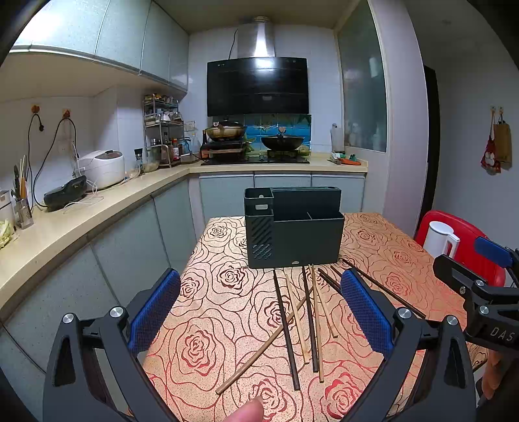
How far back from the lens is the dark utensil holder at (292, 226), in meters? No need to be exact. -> Estimated at 0.40 meters.
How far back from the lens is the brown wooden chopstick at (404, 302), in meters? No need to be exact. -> Estimated at 0.28 meters.
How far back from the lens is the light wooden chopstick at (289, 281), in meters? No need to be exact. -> Estimated at 0.39 meters.
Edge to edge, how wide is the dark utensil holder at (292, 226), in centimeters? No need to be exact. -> Looks like 20 centimeters.
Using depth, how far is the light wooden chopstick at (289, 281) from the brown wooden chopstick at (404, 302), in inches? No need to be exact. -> roughly 10 inches
